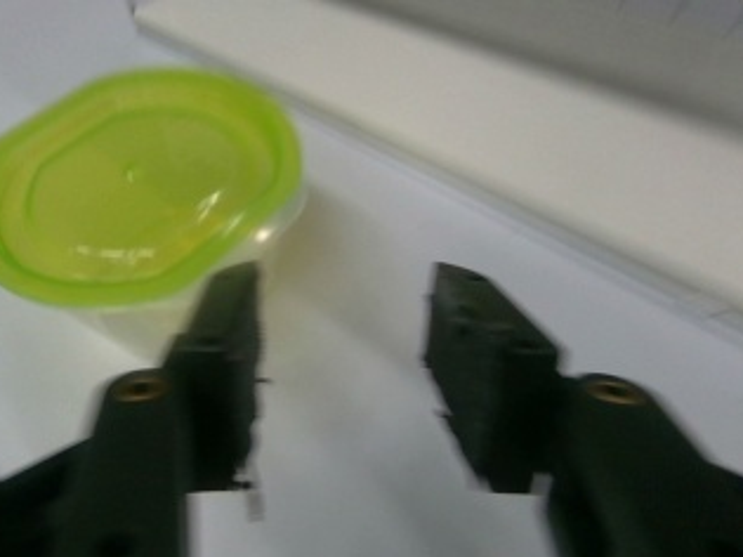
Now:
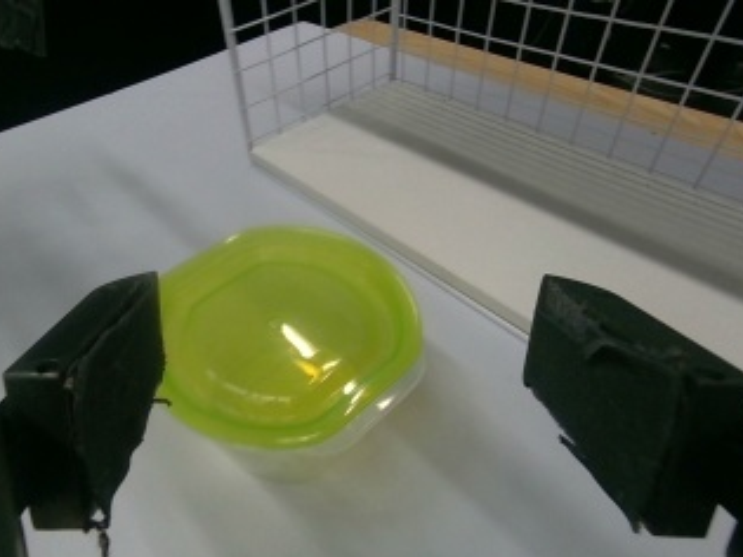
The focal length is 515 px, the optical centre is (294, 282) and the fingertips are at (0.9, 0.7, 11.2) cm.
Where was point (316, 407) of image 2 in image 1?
[180, 257]
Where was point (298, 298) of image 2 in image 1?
[162, 146]
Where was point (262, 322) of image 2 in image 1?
[120, 176]
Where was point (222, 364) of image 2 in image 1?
[74, 226]
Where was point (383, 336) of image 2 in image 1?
[259, 169]
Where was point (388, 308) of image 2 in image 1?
[264, 140]
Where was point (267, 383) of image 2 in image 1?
[126, 239]
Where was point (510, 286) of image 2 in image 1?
[439, 136]
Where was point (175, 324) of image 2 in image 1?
[17, 189]
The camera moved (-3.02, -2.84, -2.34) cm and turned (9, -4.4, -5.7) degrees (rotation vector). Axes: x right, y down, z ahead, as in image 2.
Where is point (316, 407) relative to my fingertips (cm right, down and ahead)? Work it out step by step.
Same point in image 1: (180, 257)
Lens distortion: small
With the camera's turn undone = (180, 257) rotated by (-9, 4.4, 5.7) degrees = (220, 329)
Shift in x = 220 - 316 = -96 px
Pixels from centre = 220 - 294 = -74 px
Depth = (focal length × move right - pixels from centre × move ahead) / shift = (515 × (-3.02) - (-74) × (-2.34)) / (-96) = (-1555.3 - 173.16) / (-96) = -1728.46 / (-96) = 18.0 cm
Right of the camera = (x - centre x) × depth / focal length = (316 - 294) × 18.0 / 515 = 0.8 cm
Down from the camera = (y - centre y) × depth / focal length = (407 - 282) × 18.0 / 515 = 4.4 cm
Offset = (right, down, depth) - fingertips = (0.8, 4.4, 18.0) - (0.9, 0.7, 11.2) = (-0.1, 3.7, 6.8) cm
Would closing now pinch that exact spot? no
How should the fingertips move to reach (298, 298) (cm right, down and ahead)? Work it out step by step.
Same point in image 1: (162, 146)
Lens distortion: small
With the camera's turn undone = (162, 146) rotated by (-9, 4.4, 5.7) degrees = (216, 221)
Shift in x = 216 - 298 = -82 px
Pixels from centre = 216 - 294 = -78 px
Depth = (focal length × move right - pixels from centre × move ahead) / shift = (515 × (-3.02) - (-78) × (-2.34)) / (-82) = (-1555.3 - 182.52) / (-82) = -1737.82 / (-82) = 21.2 cm
Right of the camera = (x - centre x) × depth / focal length = (298 - 294) × 21.2 / 515 = 0.2 cm
Down from the camera = (y - centre y) × depth / focal length = (298 - 282) × 21.2 / 515 = 0.7 cm
Offset = (right, down, depth) - fingertips = (0.2, 0.7, 21.2) - (0.9, 0.7, 11.2) = (-0.7, 0.0, 10.0) cm
Would closing now pinch that exact spot? no
